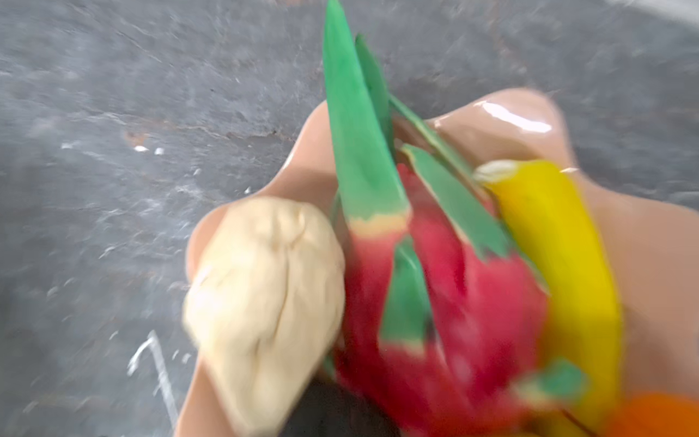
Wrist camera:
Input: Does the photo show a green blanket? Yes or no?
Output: No.
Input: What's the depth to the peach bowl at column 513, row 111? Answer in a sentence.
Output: From the lens, the peach bowl at column 513, row 111 is about 0.210 meters away.
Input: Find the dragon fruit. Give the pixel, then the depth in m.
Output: column 450, row 327, 0.141 meters
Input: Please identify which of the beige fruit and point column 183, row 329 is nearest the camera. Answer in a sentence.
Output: Out of the beige fruit and point column 183, row 329, closest to the camera is the beige fruit.
